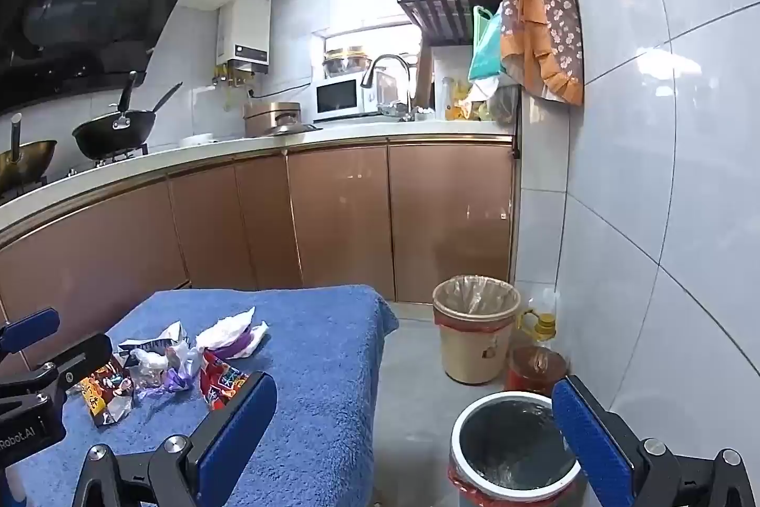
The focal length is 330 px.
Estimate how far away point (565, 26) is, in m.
0.550
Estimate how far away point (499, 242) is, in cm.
118.8
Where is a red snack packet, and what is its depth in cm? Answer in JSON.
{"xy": [222, 379], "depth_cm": 31.7}
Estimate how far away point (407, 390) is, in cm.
101.2
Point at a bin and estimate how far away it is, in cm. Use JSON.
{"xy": [481, 335], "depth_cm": 91.3}
